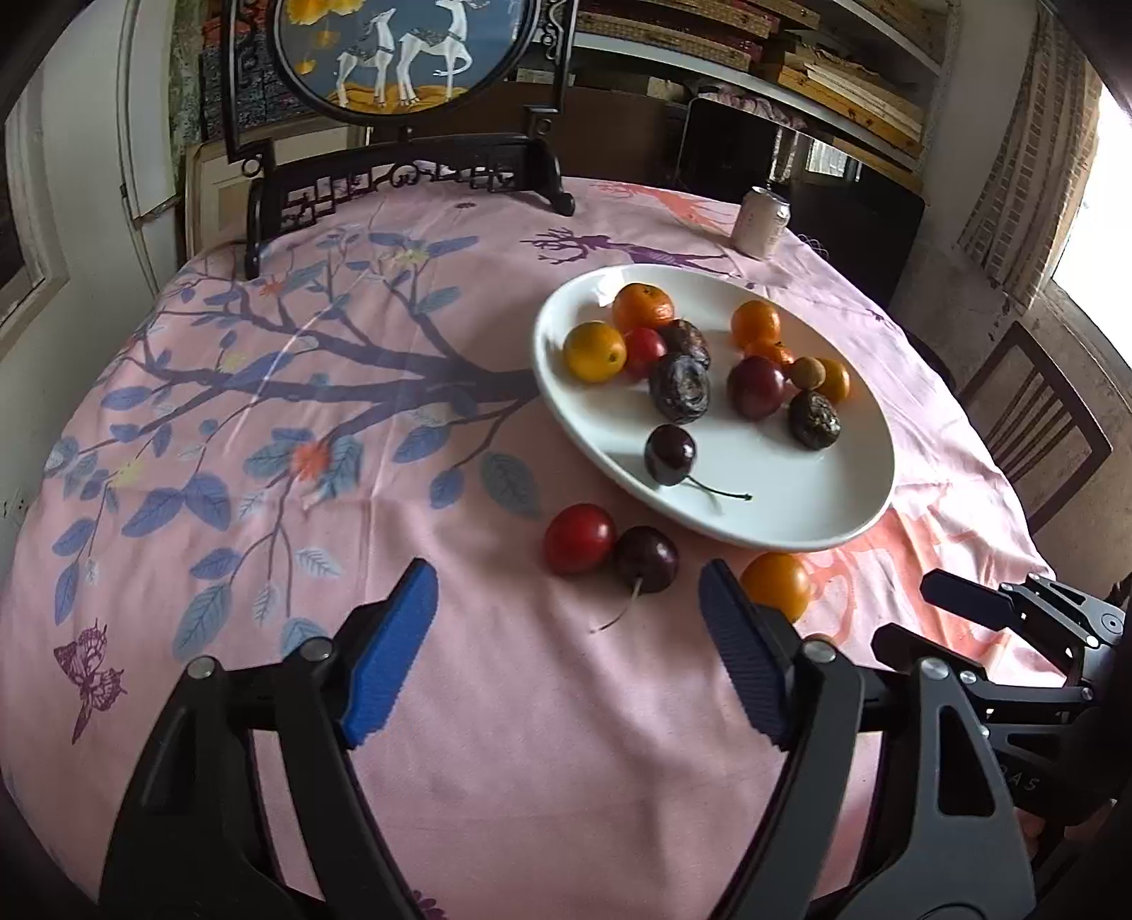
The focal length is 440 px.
[INFO] the red tomato at (579, 538) grip opening (cm): 3.1
[INFO] the dark wrinkled passion fruit at (678, 381) distance from viewpoint (cm): 23.9
[INFO] Distance (the red tomato at (579, 538), the dark wrinkled passion fruit at (678, 381)) (cm): 11.3
[INFO] nearer to lens (the red tomato at (579, 538) / the white plate): red tomato
